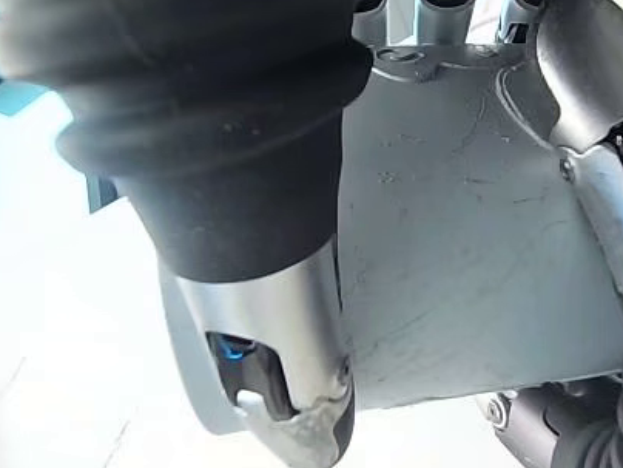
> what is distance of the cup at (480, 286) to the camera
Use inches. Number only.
3.5
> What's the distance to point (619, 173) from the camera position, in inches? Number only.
3.2
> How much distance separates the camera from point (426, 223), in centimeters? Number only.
8.9
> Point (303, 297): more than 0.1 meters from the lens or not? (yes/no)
No.
